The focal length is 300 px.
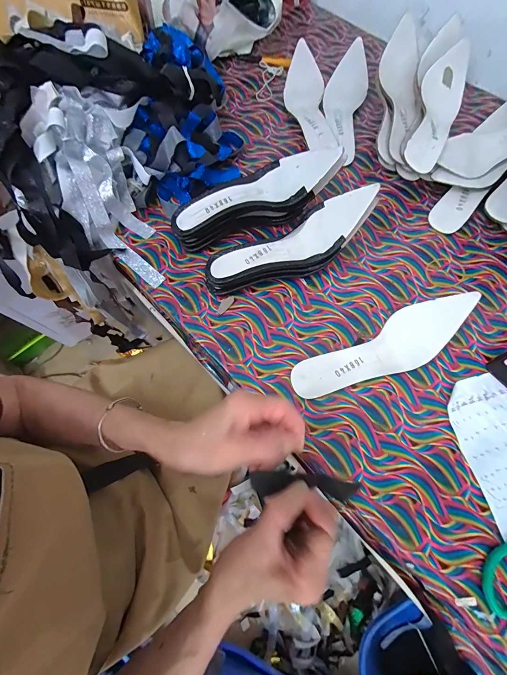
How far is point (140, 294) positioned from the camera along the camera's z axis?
552 mm

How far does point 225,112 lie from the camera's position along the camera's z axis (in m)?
0.602

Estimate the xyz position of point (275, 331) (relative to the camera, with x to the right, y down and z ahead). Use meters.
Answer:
(0.032, -0.008, 0.432)

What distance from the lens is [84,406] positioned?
1.066 feet

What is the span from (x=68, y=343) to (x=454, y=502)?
125.8cm

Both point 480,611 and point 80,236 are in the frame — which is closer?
point 480,611

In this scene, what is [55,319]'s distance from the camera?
0.991 metres

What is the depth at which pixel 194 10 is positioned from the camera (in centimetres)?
62.4

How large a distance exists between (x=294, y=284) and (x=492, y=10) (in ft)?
2.161

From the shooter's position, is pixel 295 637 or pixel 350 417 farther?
pixel 295 637

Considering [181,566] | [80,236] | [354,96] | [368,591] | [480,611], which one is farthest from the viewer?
[368,591]

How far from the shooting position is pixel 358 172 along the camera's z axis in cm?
53.7

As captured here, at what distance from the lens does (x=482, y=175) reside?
0.487 metres

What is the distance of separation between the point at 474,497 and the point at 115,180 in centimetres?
67.6

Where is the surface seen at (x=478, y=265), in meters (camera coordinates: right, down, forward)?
(0.352, -0.112, 0.462)

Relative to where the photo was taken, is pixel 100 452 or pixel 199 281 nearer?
pixel 100 452

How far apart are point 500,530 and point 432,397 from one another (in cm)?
16.1

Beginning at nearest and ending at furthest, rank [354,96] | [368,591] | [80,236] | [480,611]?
[480,611], [80,236], [354,96], [368,591]

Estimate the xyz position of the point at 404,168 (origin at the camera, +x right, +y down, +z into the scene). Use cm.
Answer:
(26.1, -29.2, 51.3)

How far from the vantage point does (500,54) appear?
57.7 cm

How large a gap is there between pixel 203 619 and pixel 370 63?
97.2 centimetres

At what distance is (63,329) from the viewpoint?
1056 millimetres

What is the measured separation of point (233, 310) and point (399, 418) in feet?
0.892
